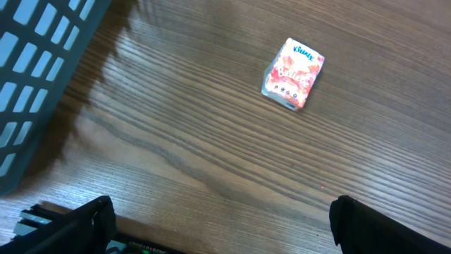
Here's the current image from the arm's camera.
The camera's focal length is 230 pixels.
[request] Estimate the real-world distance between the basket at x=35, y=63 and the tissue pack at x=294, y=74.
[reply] 264 mm
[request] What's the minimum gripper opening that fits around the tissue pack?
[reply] 58 mm
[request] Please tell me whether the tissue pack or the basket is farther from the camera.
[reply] the tissue pack
